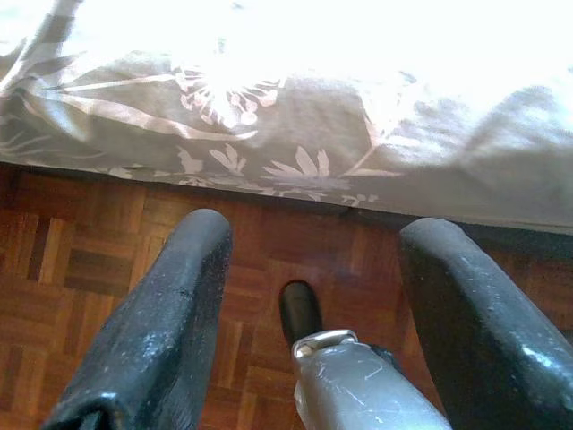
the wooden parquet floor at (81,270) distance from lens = 70.8 centimeters
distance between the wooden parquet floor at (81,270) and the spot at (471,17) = 74.7 centimeters
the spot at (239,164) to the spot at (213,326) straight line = 24.0 centimeters
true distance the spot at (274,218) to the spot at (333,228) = 11.5 centimeters
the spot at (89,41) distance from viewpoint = 26.5 centimeters
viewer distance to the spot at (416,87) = 24.9 centimeters
